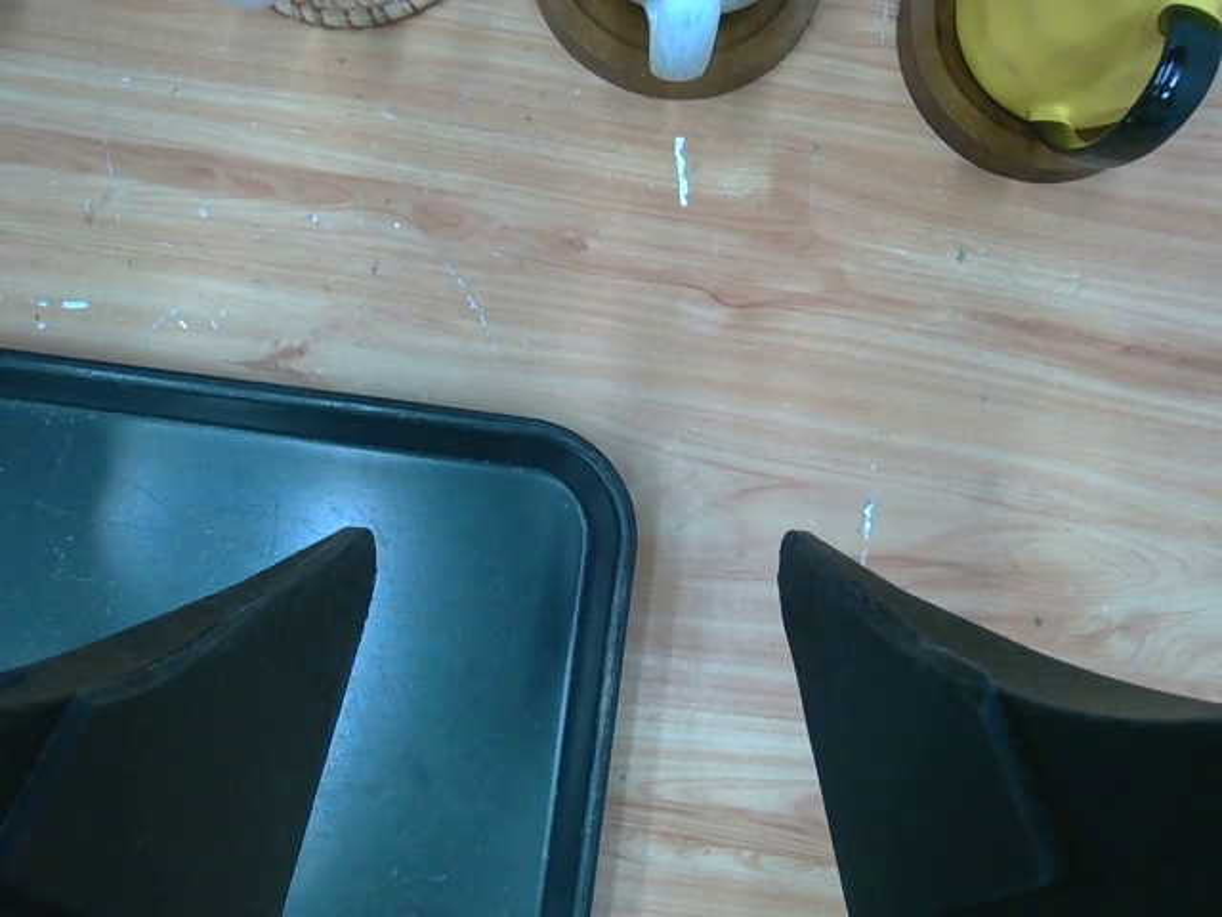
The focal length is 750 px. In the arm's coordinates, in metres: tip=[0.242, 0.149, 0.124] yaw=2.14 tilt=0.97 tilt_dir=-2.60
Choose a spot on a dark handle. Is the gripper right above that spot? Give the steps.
Dark handle: at (1186, 71)
Where the gripper would land: (574, 541)
Gap right in the image ≈ 0.156 m
Gap up in the image ≈ 0.122 m
Image right, in the arm's axes = (cos(yaw), sin(yaw)) = (cos(2.14), sin(2.14)) = (-0.539, 0.842)
Image up, in the arm's axes = (-sin(yaw), cos(yaw)) = (-0.842, -0.539)
Move = gap right · image right + gap up · image up = 0.156 · (-0.539, 0.842) + 0.122 · (-0.842, -0.539) = (-0.187, 0.066) m
Goal = tip + move = (0.242, 0.149) + (-0.187, 0.066) = (0.055, 0.215) m
Distance to move = √((-0.187)² + 0.066²) = 0.198 m
Lined up (within 0.02 m)? 0.198 ≥ 0.02, so no
